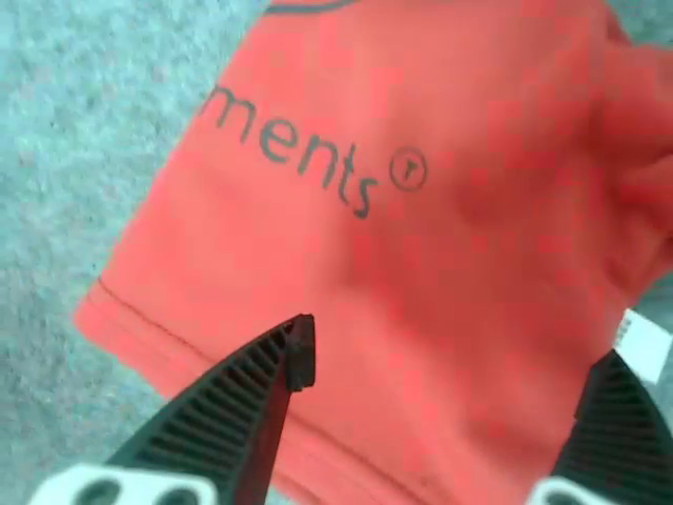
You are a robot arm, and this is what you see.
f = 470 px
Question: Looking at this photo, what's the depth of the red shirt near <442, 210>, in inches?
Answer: 5.9

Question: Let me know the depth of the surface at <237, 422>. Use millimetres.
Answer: 91

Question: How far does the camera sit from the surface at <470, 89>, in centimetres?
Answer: 14.3

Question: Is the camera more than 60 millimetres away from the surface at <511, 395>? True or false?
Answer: true

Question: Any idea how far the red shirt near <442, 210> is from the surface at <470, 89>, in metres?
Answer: 0.037

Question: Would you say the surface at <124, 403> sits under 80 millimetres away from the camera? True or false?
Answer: false

